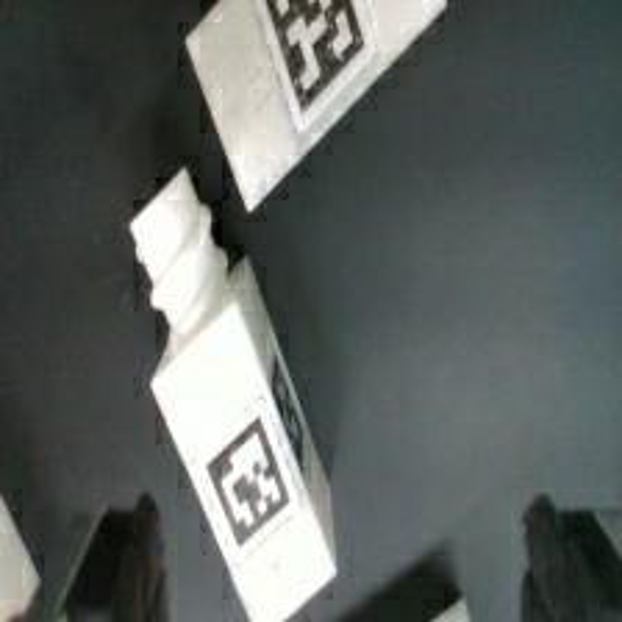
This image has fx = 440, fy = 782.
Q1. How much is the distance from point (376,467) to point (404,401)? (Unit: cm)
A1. 1.9cm

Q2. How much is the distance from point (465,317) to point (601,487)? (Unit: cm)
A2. 7.4cm

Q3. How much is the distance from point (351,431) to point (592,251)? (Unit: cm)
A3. 9.7cm

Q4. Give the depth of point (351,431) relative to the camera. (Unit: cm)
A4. 17.1cm

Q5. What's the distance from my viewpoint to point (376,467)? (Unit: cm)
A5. 17.4cm

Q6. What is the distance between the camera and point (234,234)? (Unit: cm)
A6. 15.5cm

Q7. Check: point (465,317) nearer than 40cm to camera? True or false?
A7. true

